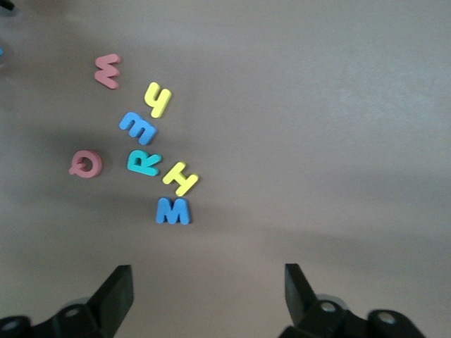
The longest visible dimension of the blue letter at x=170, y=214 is 37 mm.
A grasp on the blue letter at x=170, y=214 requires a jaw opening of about 25 mm.
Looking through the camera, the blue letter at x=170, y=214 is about 315 mm away.
